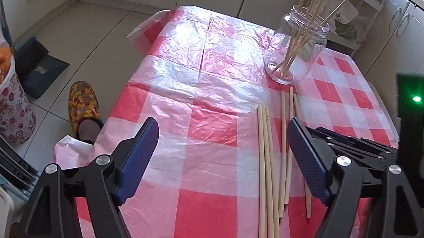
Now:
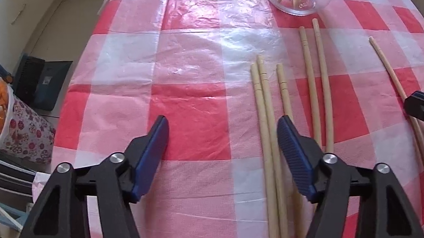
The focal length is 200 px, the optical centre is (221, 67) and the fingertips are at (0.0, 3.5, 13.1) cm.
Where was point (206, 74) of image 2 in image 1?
[225, 102]
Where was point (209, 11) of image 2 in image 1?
[229, 67]
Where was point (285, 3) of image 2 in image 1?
[275, 74]
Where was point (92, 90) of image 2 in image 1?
[151, 90]
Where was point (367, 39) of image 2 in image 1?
[324, 106]
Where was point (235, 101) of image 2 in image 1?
[241, 119]
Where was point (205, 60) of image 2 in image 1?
[226, 95]
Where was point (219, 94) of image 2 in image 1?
[232, 114]
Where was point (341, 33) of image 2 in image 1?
[306, 99]
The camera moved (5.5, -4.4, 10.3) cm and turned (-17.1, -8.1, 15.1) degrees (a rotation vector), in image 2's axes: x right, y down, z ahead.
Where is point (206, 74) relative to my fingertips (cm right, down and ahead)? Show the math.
In image 1: (225, 102)
Lens distortion: small
Without the rotation = (225, 102) rotated by (17.1, 8.1, -15.1) degrees = (255, 36)
Shift in x = 255 - 206 = 49 px
Pixels from centre = 255 - 221 = 34 px
Depth = (focal length * move right - pixels from centre * move ahead) / shift = (200 * 5.5 - 34 * 10.3) / 49 = (1100 - 350.2) / 49 = 749.8 / 49 = 15.3 cm
Right of the camera = (x - centre x) * depth / focal length = (206 - 221) * 15.3 / 200 = -1.1 cm
Down from the camera = (y - centre y) * depth / focal length = (74 - 67) * 15.3 / 200 = 0.5 cm
Offset = (right, down, depth) - fingertips = (-1.1, 0.5, 15.3) - (0.0, 3.5, 13.1) = (-1.1, -3.0, 2.2) cm
Would the fingertips close on that exact spot? no
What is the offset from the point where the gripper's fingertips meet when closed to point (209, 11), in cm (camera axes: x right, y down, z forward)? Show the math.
In image 1: (229, 67)
Lens distortion: small
Without the rotation = (229, 67) rotated by (17.1, 8.1, -15.1) degrees = (250, -1)
Shift in x = 250 - 209 = 41 px
Pixels from centre = 250 - 221 = 29 px
Depth = (focal length * move right - pixels from centre * move ahead) / shift = (200 * 5.5 - 29 * 10.3) / 41 = (1100 - 298.7) / 41 = 801.3 / 41 = 19.5 cm
Right of the camera: about -1.3 cm
Down from the camera: about -5.7 cm
Offset = (right, down, depth) - fingertips = (-1.3, -5.7, 19.5) - (0.0, 3.5, 13.1) = (-1.3, -9.2, 6.4) cm
Would the fingertips close on that exact spot? no
